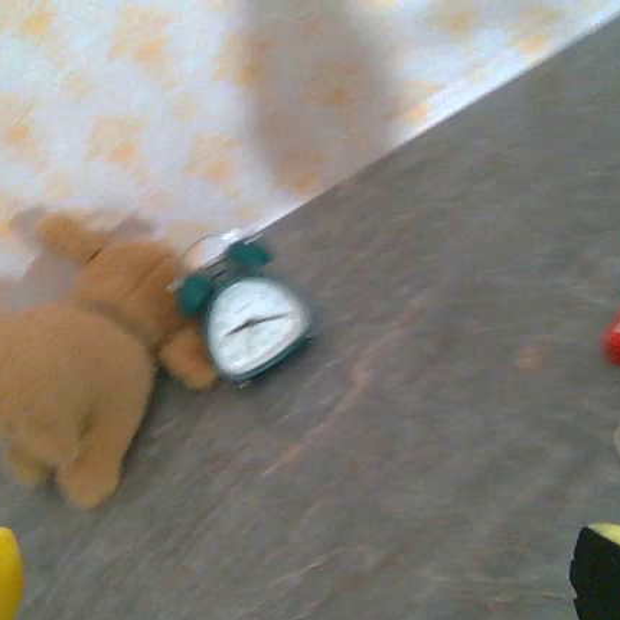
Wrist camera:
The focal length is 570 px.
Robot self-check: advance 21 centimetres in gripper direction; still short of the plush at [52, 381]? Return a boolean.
True
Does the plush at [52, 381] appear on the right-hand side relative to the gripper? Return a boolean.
False
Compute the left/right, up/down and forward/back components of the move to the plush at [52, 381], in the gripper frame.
16.5 centimetres to the left, 12.1 centimetres down, 27.4 centimetres forward
